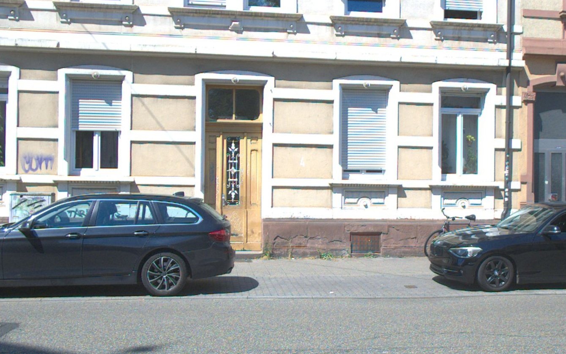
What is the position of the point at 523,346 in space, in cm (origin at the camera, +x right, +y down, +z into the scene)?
(236, 159, 661)

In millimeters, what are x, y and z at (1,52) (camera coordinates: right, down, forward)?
(-5972, -2509, 14820)

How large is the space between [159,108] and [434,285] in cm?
717

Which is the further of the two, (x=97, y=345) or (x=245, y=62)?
(x=245, y=62)

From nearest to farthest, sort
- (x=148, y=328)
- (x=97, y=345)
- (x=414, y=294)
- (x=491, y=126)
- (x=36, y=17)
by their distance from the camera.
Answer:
(x=97, y=345) < (x=148, y=328) < (x=414, y=294) < (x=36, y=17) < (x=491, y=126)

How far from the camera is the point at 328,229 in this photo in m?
15.4

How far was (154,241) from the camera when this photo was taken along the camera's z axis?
10382 millimetres

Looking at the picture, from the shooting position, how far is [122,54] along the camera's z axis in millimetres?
15040

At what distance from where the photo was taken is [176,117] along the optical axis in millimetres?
15222

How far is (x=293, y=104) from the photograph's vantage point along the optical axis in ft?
50.8

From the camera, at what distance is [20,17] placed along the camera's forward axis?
14890 millimetres

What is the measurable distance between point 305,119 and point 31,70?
5.99 m

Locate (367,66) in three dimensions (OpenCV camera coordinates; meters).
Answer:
(1.95, -2.42, 15.69)

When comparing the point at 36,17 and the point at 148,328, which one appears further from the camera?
the point at 36,17

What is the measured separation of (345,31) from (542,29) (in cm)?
481

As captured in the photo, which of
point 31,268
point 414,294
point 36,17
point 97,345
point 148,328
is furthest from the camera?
point 36,17

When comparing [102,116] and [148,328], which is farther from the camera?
[102,116]

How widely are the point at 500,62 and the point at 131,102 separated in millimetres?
8473

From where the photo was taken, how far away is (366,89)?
52.1 feet

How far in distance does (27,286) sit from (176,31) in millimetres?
7018

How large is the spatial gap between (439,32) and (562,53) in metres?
3.02

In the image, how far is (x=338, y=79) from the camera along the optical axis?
15614mm

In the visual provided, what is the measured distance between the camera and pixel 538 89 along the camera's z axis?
53.7ft
